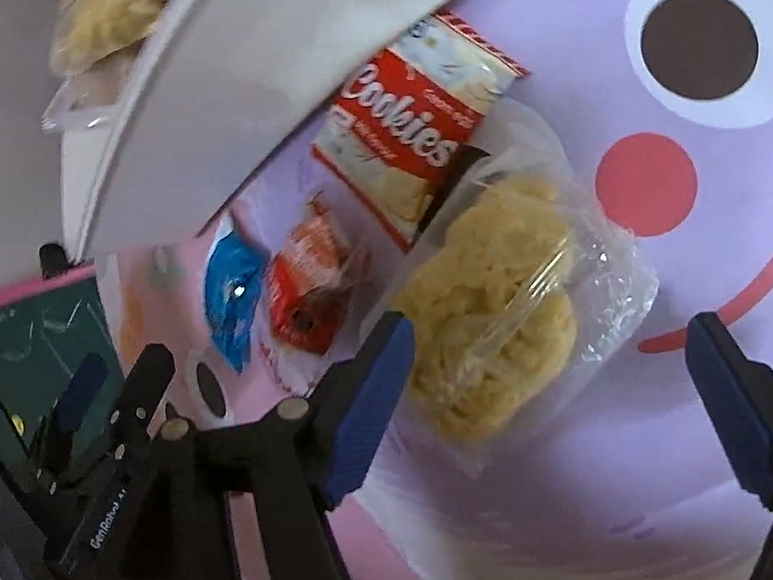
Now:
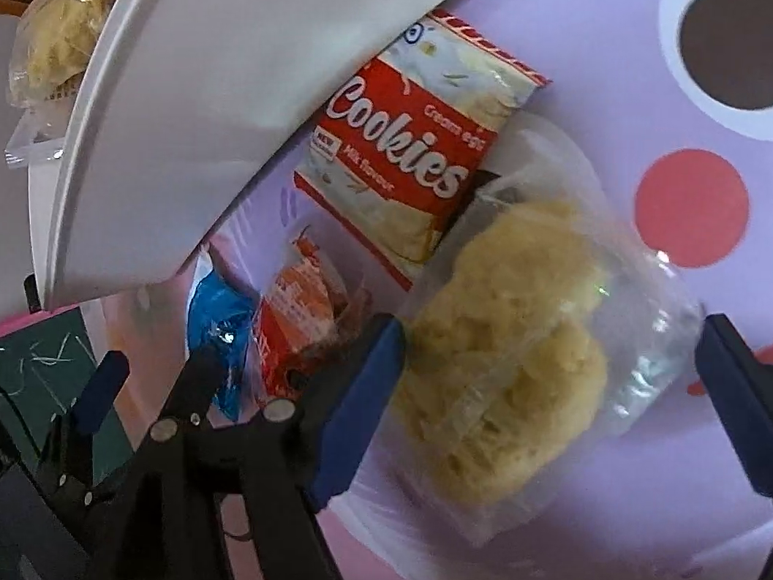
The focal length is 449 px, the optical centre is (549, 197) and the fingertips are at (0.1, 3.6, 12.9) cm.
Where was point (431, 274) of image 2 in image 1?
[427, 243]
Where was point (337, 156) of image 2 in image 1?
[349, 130]
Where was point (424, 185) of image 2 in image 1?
[420, 155]
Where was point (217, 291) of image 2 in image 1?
[233, 250]
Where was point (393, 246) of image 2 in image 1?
[391, 206]
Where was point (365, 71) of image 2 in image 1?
[377, 60]
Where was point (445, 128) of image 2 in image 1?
[439, 108]
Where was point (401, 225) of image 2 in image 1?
[399, 189]
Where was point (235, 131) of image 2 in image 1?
[264, 104]
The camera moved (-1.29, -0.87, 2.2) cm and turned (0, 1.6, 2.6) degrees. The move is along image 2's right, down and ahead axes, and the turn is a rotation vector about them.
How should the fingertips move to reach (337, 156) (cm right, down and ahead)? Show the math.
In image 1: (349, 130)
Lens distortion: too large to triangulate
Depth ≈ 13.4 cm
Right of the camera ≈ -6.9 cm
Down from the camera ≈ -1.3 cm
From the fingertips = (right, down, depth) − fingertips = (-6.9, -1.3, 13.4) − (0.1, 3.6, 12.9) = (-7.0, -4.9, 0.5) cm
If I closed now, would that point be between the fingertips? no
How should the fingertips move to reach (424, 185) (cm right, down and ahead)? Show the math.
In image 1: (420, 155)
Lens distortion: small
Corrected for the turn = (420, 155) rotated by (0, -1.6, -2.6) degrees = (405, 161)
Parallax in y = 161 − 185 = -24 px
Pixels from centre = 161 − 197 = -36 px
Depth = (focal length × move down − pixels from centre × move ahead) ÷ parallax = (449 × (-0.87) − (-36) × 2.2) ÷ (-24) = (-390.63 − (-79.2)) ÷ (-24) = -311.43 ÷ (-24) = 13.0 cm
Right of the camera = (x − centre x) × depth ÷ focal length = (424 − 549) × 13.0 ÷ 449 = -3.6 cm
Down from the camera = (y − centre y) × depth ÷ focal length = (185 − 197) × 13.0 ÷ 449 = -0.3 cm
From the fingertips = (right, down, depth) − fingertips = (-3.6, -0.3, 13.0) − (0.1, 3.6, 12.9) = (-3.7, -3.9, 0.1) cm
If I closed now, would that point be between the fingertips? no
